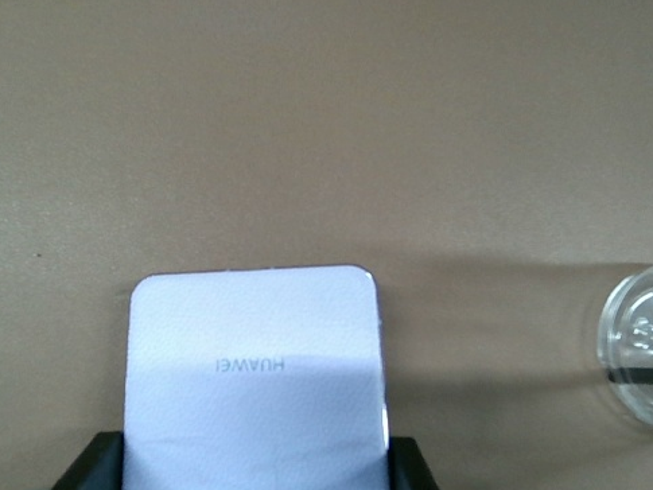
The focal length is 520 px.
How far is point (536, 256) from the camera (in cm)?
19.0
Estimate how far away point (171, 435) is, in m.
0.14
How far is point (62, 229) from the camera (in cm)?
17.0
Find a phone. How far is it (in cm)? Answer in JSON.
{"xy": [255, 485], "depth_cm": 13.8}
